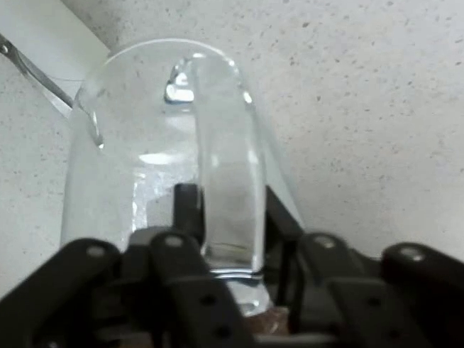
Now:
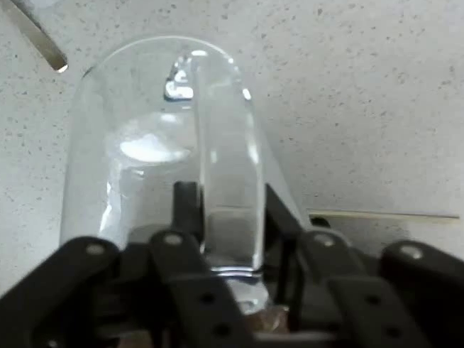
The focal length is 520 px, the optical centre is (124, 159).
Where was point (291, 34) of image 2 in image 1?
[294, 116]
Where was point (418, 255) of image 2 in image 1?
on the gripper
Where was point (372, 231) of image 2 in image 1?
hidden
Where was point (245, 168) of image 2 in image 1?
moved
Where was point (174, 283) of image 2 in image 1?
on the gripper
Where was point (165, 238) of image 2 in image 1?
on the gripper
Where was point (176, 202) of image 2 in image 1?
on the gripper
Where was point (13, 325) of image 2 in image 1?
on the gripper
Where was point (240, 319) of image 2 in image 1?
on the gripper
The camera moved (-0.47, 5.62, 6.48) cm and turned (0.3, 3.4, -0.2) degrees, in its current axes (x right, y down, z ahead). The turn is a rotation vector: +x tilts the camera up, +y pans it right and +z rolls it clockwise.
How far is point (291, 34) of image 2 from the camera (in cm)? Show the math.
Match in image 1: (294, 116)
Lens distortion: small
With the camera's turn undone = (294, 116) rotated by (-0.3, -3.4, 0.2) degrees = (261, 120)
Parallax in y = 120 - 34 = 86 px
Pixels from centre = 120 - 159 = -39 px
Depth = (focal length * move down - pixels from centre * move ahead) / parallax = (520 * 5.62 - (-39) * 6.48) / 86 = (2922.4 - (-252.72)) / 86 = 3175.12 / 86 = 36.9 cm
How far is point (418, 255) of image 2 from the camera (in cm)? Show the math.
Match in image 1: it moves with the camera, so can't triangulate
Estimated depth ~ 11.9 cm
